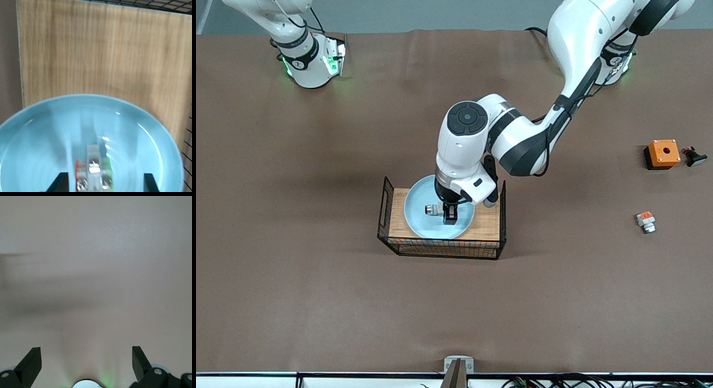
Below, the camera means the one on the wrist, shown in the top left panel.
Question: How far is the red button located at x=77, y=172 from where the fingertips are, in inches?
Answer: Around 1.2 in, I'd say.

